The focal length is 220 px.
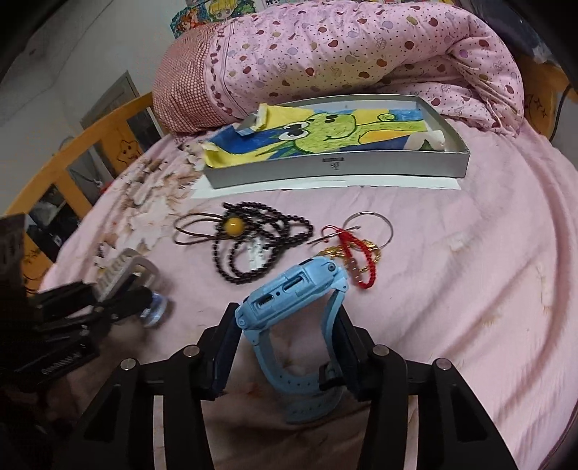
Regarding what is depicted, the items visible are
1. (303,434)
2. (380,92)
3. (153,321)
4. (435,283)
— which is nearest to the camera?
(303,434)

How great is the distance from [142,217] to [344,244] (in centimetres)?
32.8

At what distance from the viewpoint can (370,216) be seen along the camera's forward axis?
0.632 feet

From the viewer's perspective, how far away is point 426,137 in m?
0.17

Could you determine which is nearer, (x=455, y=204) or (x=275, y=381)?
(x=275, y=381)

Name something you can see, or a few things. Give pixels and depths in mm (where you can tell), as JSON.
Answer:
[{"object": "dark bead necklace", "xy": [260, 238]}, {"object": "red cord bracelet", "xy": [357, 249]}, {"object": "grey tray box", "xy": [335, 166], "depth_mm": 232}, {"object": "blue watch", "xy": [292, 293], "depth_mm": 95}]

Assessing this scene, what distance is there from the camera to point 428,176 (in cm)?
20.5

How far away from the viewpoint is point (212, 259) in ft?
0.70

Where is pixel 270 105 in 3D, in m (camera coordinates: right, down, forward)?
(-0.035, -0.336, 0.428)

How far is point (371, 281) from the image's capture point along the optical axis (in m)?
0.15

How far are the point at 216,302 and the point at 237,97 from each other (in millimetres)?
452

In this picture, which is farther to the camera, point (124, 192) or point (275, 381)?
point (124, 192)

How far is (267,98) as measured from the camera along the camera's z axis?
405 mm

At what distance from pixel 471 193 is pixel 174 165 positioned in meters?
0.54

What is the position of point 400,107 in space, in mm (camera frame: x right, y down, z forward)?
(222, -279, 320)

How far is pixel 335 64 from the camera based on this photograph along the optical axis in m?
0.28

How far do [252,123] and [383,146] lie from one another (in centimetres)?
31.0

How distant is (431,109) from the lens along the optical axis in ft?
0.82
